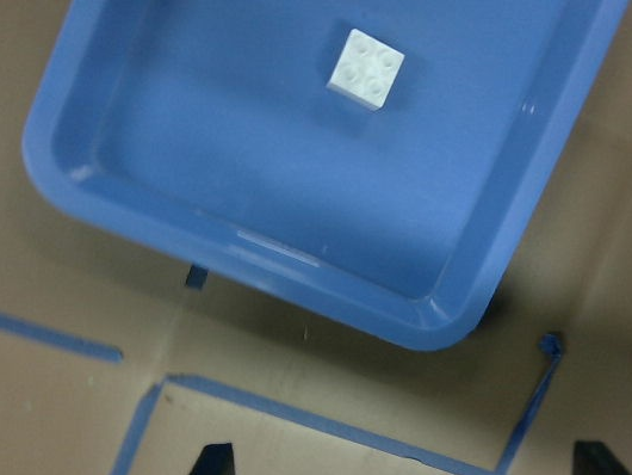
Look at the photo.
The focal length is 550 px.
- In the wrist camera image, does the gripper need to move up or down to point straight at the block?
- Up
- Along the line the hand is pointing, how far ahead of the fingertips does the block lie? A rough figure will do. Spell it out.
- Sixteen centimetres
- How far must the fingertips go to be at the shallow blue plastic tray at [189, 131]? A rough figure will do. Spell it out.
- Twenty-three centimetres
